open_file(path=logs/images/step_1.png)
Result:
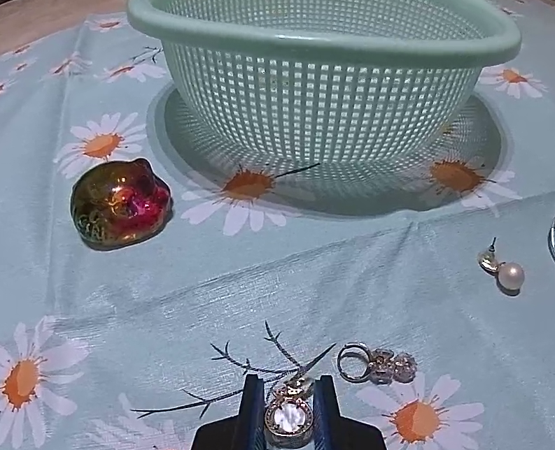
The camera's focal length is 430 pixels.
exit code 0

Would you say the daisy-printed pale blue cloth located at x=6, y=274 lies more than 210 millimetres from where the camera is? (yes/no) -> No
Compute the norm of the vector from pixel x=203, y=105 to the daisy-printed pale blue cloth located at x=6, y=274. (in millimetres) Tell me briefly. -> About 120 millimetres.
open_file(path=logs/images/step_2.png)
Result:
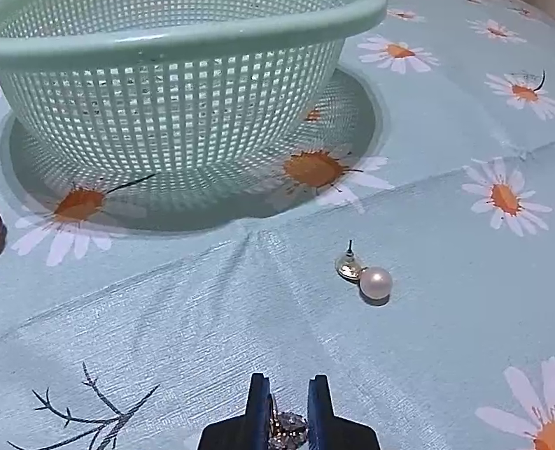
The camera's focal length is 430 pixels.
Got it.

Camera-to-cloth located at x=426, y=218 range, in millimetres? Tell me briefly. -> I'd say 177 millimetres.
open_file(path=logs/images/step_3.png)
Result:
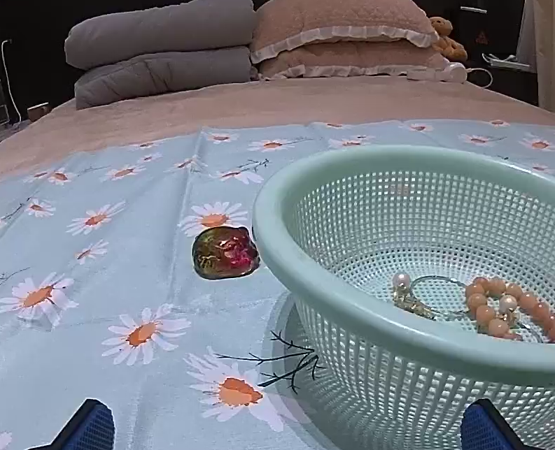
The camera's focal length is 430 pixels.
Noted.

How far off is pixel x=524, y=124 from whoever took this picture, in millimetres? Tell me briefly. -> About 693 millimetres from the camera.
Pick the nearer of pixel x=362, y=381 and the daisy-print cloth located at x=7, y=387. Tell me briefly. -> Pixel x=362, y=381 is nearer.
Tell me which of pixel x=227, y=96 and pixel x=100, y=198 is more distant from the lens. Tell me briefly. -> Pixel x=227, y=96 is deeper.
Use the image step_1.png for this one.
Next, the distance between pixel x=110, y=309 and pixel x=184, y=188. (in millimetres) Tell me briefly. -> Around 73 millimetres.
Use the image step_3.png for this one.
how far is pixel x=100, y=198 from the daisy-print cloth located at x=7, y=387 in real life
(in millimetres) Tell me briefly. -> approx 285 millimetres
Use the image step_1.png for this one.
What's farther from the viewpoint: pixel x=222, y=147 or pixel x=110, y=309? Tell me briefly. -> I'd go with pixel x=222, y=147.
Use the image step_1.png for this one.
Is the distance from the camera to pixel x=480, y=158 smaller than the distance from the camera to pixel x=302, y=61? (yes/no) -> No
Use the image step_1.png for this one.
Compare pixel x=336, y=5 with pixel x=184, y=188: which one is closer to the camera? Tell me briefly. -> Pixel x=184, y=188 is nearer the lens.
